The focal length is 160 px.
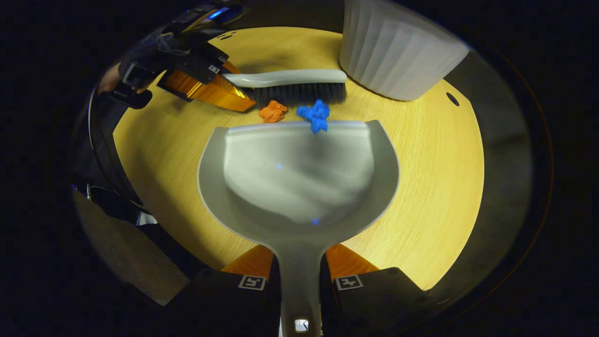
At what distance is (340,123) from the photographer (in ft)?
0.606

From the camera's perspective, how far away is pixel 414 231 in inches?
6.72

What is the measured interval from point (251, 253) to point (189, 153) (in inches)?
8.42

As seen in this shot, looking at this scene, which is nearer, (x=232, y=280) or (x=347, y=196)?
(x=232, y=280)

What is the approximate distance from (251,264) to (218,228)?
12.9 cm

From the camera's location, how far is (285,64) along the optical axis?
257 millimetres

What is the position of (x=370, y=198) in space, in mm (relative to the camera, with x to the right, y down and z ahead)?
(76, 36, 150)

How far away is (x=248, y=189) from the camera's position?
0.172m

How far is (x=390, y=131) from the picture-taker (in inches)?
8.43

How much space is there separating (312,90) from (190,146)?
0.729 feet

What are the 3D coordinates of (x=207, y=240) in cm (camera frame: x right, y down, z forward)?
(-14.1, 12.3, 18.1)

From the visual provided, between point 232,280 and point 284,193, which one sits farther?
point 284,193

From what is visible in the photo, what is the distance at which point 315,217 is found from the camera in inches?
6.15

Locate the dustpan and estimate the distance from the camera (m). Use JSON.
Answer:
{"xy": [299, 182], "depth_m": 0.176}

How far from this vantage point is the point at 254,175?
0.179 metres

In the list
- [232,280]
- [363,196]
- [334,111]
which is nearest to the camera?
[232,280]

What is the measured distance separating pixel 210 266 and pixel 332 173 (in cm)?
25.2

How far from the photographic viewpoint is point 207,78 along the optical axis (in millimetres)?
124
